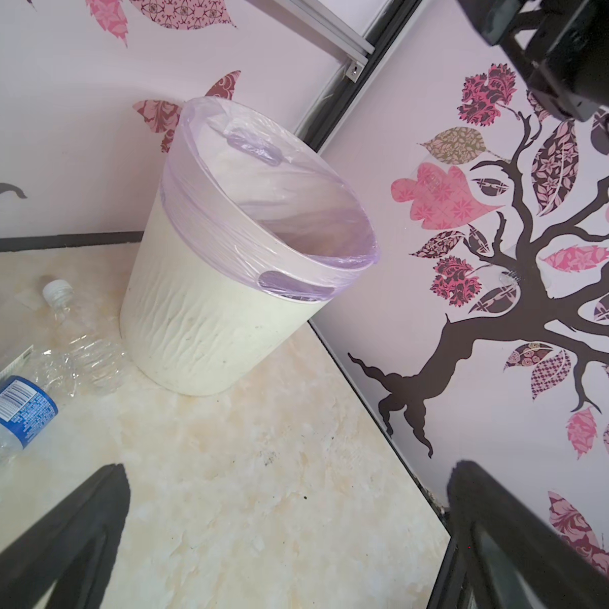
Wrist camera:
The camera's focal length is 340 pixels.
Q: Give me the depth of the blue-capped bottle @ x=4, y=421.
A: 0.314 metres
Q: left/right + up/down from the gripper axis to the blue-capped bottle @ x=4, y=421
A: 0.258 metres to the left, 0.155 metres down
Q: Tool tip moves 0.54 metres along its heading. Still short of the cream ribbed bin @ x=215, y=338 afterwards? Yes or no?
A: No
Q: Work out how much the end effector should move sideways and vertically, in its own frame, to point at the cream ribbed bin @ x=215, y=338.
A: 0.077 metres to the left, 0.133 metres down
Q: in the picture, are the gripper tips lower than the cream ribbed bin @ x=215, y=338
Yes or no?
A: Yes
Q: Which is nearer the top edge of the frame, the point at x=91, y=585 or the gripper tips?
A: The gripper tips
